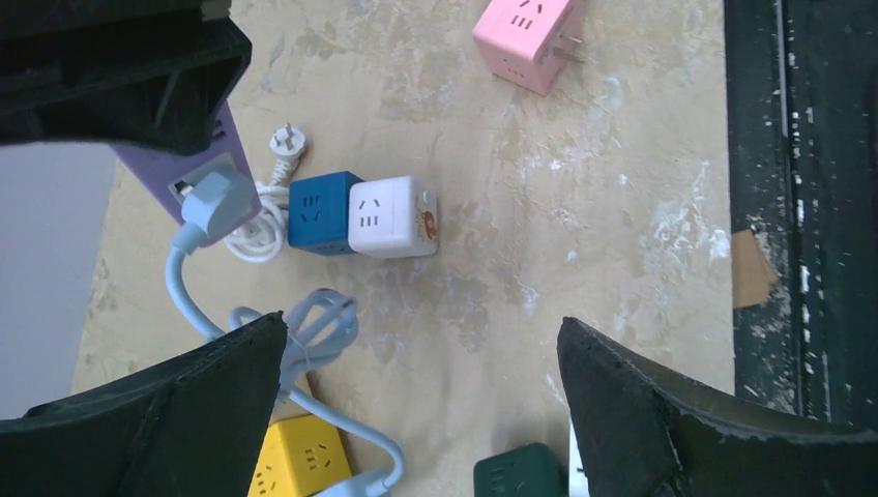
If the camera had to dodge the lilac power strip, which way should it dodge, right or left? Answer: Right.
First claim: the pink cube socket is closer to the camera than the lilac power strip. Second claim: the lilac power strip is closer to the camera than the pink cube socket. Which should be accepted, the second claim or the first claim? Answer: The second claim.
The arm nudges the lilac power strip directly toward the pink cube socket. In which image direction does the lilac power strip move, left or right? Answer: Right.
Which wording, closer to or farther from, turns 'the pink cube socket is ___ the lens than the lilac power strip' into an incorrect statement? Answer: Closer to.
